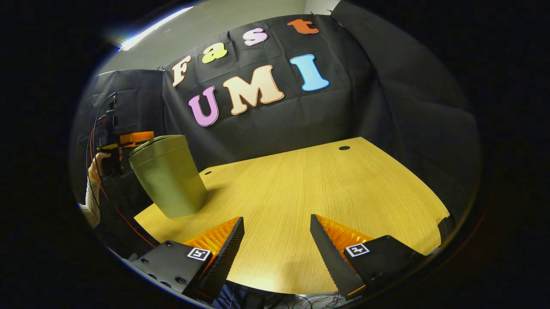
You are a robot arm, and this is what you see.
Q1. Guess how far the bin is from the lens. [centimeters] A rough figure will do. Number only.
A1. 34

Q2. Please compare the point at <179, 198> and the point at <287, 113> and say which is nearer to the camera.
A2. point at <179, 198>

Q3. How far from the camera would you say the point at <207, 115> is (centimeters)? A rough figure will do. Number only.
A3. 91

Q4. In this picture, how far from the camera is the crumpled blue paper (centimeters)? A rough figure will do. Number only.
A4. not in the image

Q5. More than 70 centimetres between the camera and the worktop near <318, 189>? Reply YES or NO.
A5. NO

